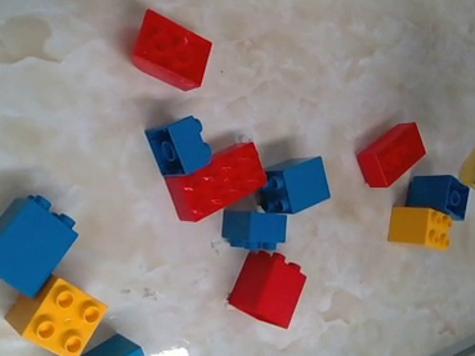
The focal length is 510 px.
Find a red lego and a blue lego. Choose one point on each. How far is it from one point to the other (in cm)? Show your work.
Red lego: at (169, 52), depth: about 30.7 cm
Blue lego: at (28, 238), depth: about 24.8 cm
Offset across the image: about 12.1 cm
Depth offset = 30.7 - 24.8 = 5.9 cm
Straight-line distance = sqrt(offset across the image^2 + depth offset^2) = sqrt(12.1^2 + 5.9^2) = 13.5 cm
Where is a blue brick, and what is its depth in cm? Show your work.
Position in the image: (298, 183)
Edge pixels: (261, 194), (325, 178)
Size in pixels = sqrt((325 - 261)^2 + (194 - 178)^2) = 66 px
Actual size: about 4.8 cm
Distance from the camera = focal length * actual size / size in pixels = 510 * 4.8 / 66 = 37.1 cm
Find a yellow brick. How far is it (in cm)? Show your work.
Position in the image: (58, 320)
Edge pixels: (24, 297), (91, 336)
Size in pixels = sqrt((91 - 24)^2 + (336 - 297)^2) = 78 px
Actual size: about 3.9 cm
Distance from the camera = focal length * actual size / size in pixels = 510 * 3.9 / 78 = 25.5 cm
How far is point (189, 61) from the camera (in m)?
0.315
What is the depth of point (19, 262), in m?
0.245
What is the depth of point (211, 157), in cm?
32.8
